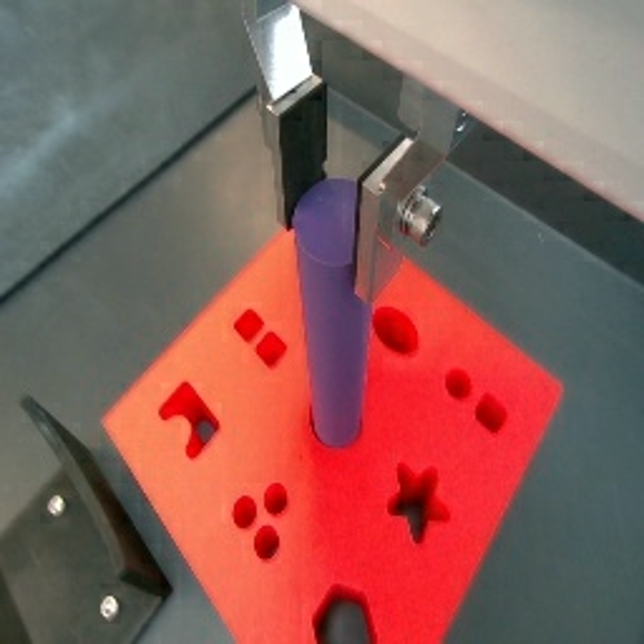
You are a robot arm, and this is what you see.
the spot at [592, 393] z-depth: 0.318 meters
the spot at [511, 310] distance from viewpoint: 0.356 meters
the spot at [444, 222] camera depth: 0.404 meters
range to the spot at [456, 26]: 0.072 meters
